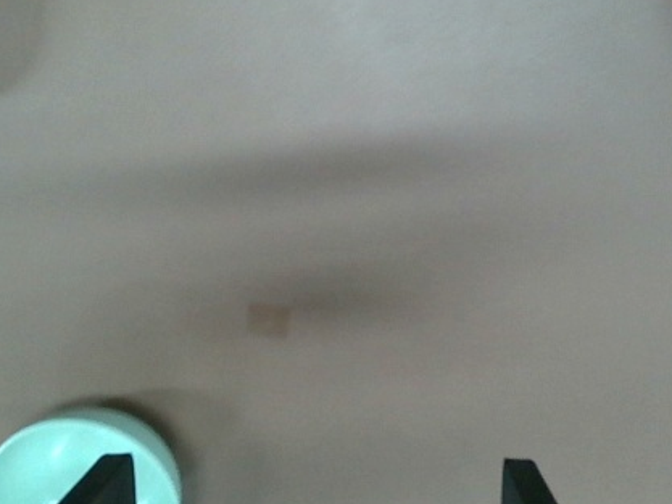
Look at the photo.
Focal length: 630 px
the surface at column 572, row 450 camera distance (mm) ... 463
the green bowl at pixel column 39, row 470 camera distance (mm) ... 462
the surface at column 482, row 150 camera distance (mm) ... 409
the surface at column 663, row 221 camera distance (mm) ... 415
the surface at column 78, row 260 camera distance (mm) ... 443
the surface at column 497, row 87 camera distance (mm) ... 398
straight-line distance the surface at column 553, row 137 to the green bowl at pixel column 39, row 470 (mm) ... 432
